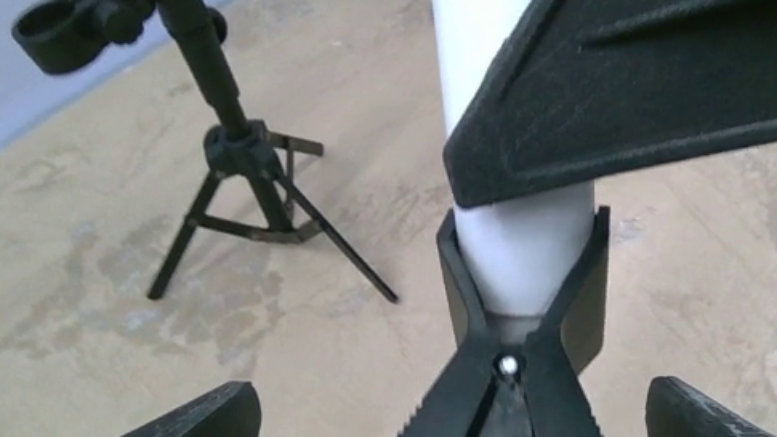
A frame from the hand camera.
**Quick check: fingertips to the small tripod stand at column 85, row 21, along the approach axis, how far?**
188 mm from the fingertips.

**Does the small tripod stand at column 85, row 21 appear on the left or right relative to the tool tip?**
From what I can see, left.

